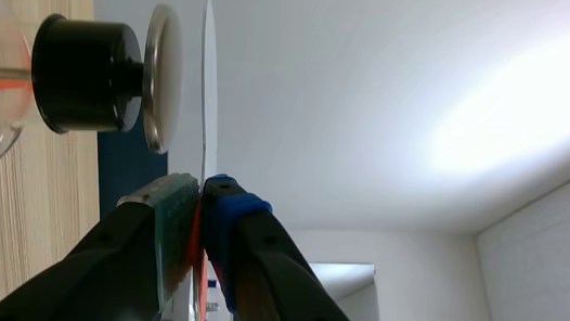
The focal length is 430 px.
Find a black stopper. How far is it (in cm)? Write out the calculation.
Position in the image: (86, 61)
Opposite edges: (87, 22), (87, 129)
Size in pixels = 129 - 22 = 107 px
Physical size ~ 3.4 cm
Distance from the camera = focal length * physical size / size in pixels = 430 * 3.4 / 107 = 13.7 cm
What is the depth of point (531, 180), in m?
2.017
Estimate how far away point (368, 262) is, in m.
2.648
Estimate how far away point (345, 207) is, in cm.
239.7
